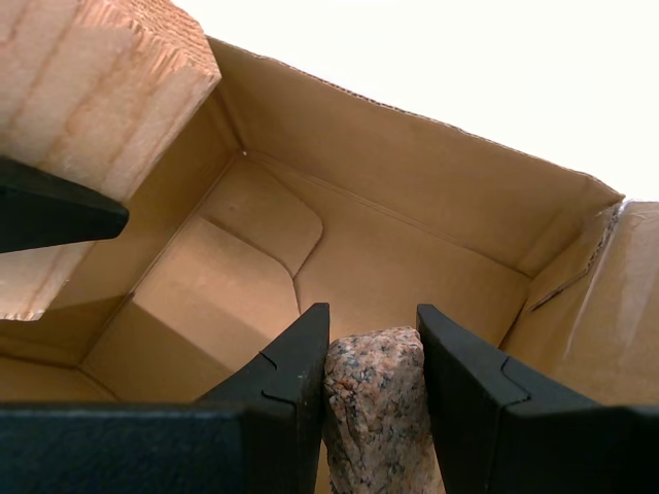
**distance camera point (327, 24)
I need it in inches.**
Point (327, 24) sits about 15 in away.

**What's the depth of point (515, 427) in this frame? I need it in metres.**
The depth is 0.05 m.

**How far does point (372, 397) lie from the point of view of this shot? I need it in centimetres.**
Somewhere near 8 cm.

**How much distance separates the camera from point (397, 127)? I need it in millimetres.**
198 mm from the camera.

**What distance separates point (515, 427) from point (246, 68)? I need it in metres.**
Roughly 0.22 m.

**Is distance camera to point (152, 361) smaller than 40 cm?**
yes

